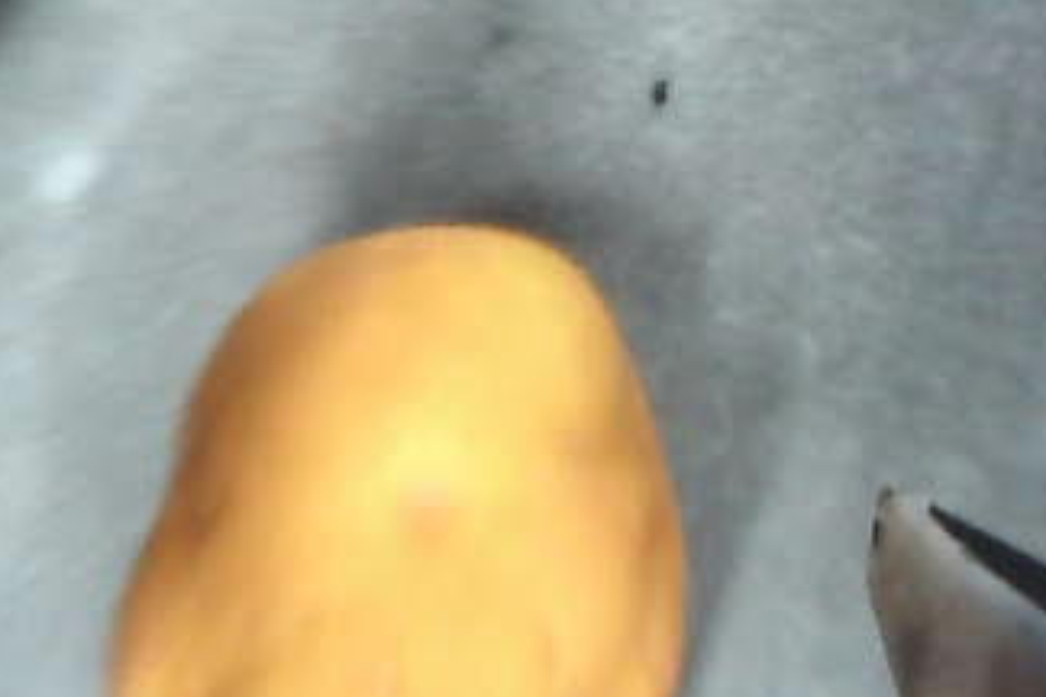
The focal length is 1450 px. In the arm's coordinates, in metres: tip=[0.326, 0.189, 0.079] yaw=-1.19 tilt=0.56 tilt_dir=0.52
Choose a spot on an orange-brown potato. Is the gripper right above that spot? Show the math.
Orange-brown potato: pixel (398, 627)
Where the gripper would land: (369, 525)
Offset right in the picture ≈ 0.003 m
Offset up in the picture ≈ -0.009 m
Picture right, in the arm's axes = (cos(yaw), sin(yaw)) = (cos(-1.19), sin(-1.19)) = (0.372, -0.928)
Picture up, in the arm's axes = (-sin(yaw), cos(yaw)) = (0.928, 0.372)
Move = offset right × picture right + offset up × picture up = 0.003 × (0.372, -0.928) + (-0.009) × (0.928, 0.372) = (-0.007, -0.006) m
Goal = tip + move = (0.326, 0.189) + (-0.007, -0.006) = (0.319, 0.183) m
Distance to move = √((-0.007)² + (-0.006)²) = 0.009 m
Lined up (within 0.02 m)? 0.009 < 0.02, so yes
